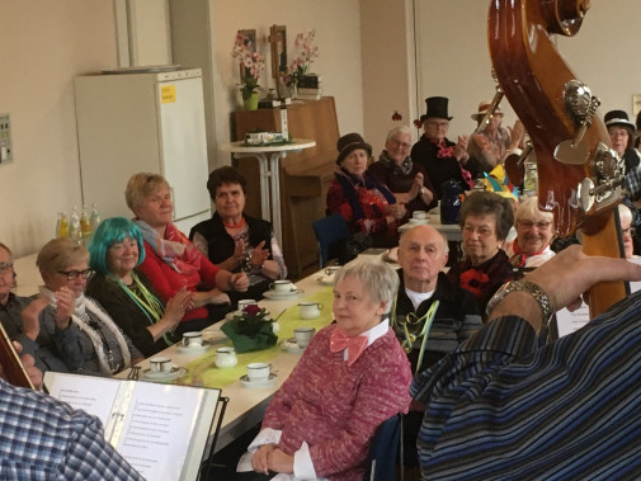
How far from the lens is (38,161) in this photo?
7.74m

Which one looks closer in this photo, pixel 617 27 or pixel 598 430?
pixel 598 430

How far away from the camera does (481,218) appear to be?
18.5ft

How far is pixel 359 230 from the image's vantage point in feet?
27.9

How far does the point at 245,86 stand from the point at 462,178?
1.74 m

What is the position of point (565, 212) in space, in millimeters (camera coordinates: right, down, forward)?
(332, -38, 1821)

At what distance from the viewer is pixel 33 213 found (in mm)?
7707

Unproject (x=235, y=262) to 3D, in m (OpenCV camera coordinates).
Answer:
(-0.44, 0.11, 6.89)

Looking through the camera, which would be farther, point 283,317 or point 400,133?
point 400,133

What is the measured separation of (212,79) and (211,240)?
288 cm

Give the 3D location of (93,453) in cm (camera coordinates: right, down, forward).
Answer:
(-25, 24, 149)

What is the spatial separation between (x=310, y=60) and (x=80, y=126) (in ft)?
11.7

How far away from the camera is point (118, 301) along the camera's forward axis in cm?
550

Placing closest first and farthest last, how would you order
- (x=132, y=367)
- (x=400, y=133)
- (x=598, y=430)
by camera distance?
(x=598, y=430) → (x=132, y=367) → (x=400, y=133)

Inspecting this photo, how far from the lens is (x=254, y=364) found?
4.40 meters

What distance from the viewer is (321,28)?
11.9 metres

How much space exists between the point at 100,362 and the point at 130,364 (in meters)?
0.17

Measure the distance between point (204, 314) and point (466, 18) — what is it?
7538 mm

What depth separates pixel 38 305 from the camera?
4658 millimetres

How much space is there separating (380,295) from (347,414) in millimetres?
374

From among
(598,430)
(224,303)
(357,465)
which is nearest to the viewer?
(598,430)

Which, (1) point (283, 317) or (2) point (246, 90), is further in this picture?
(2) point (246, 90)

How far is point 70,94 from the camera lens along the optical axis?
8.04 metres
